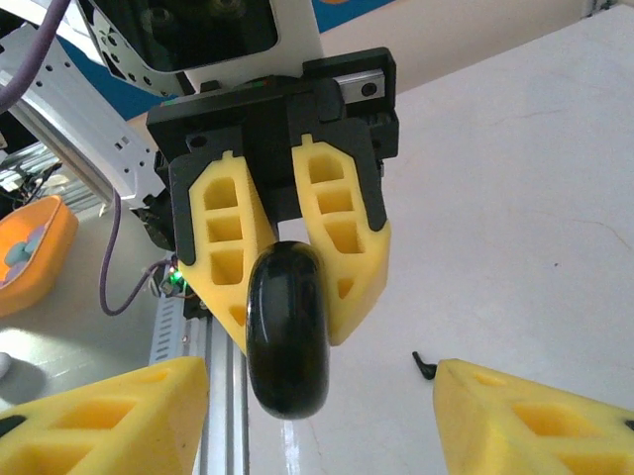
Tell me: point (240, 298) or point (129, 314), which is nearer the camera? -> Point (240, 298)
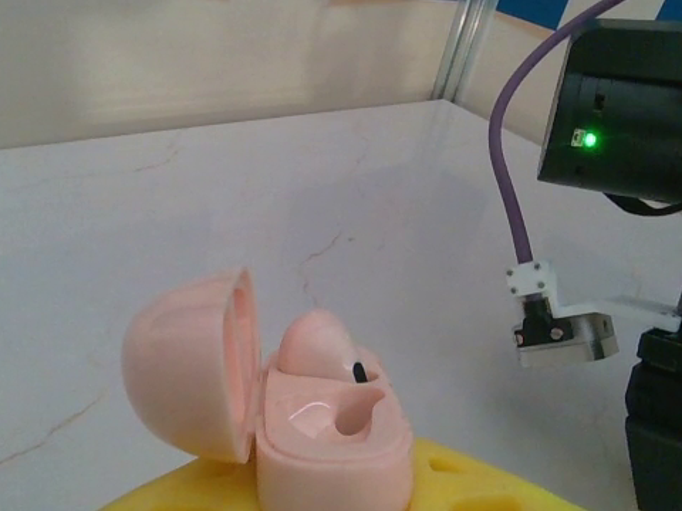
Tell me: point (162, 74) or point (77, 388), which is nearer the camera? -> Point (77, 388)
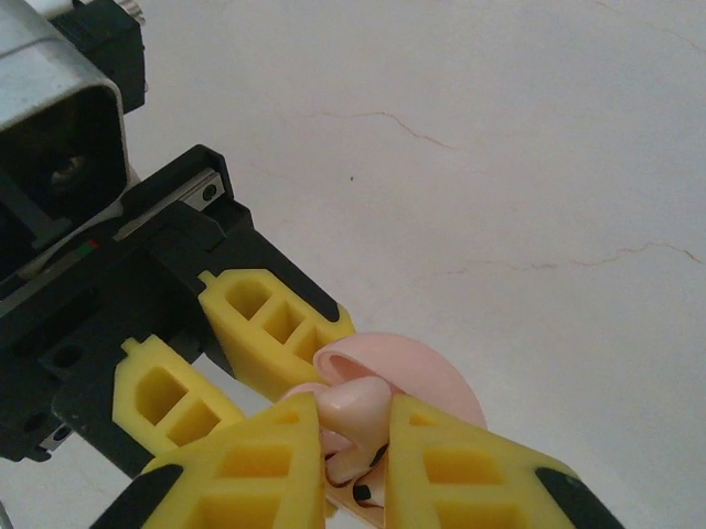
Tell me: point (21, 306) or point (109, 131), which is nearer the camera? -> Point (109, 131)
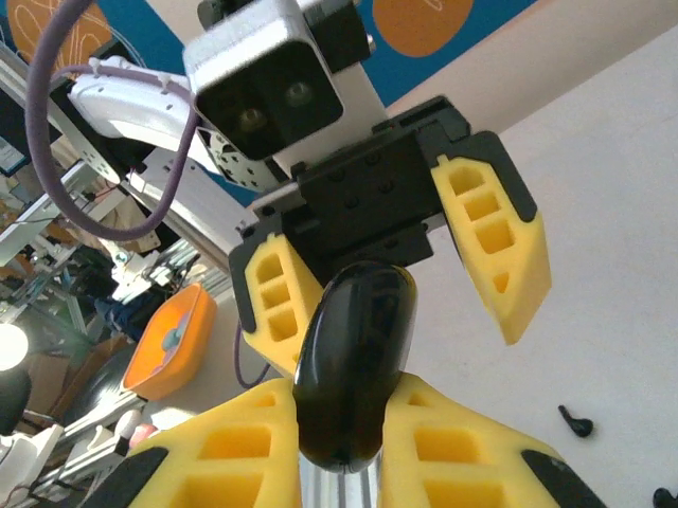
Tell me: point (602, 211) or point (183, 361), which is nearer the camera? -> Point (602, 211)
